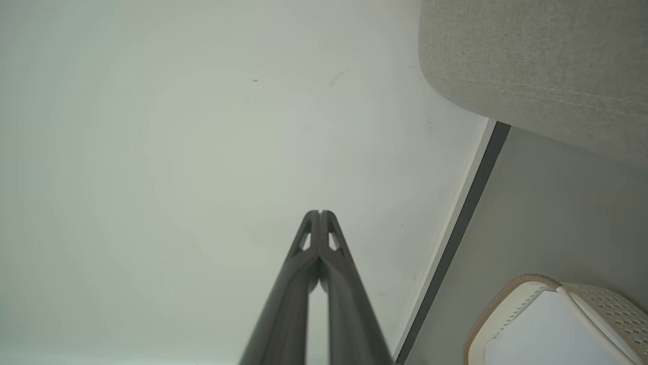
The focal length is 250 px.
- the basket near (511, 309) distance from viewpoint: 39.5 cm.
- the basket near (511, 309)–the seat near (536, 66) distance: 39.2 cm.
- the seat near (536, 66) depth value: 17.1 cm.
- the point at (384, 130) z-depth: 55.3 cm.
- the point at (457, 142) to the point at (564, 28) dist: 46.4 cm.
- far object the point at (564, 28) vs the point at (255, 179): The point at (255, 179).
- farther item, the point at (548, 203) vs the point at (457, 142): The point at (457, 142).
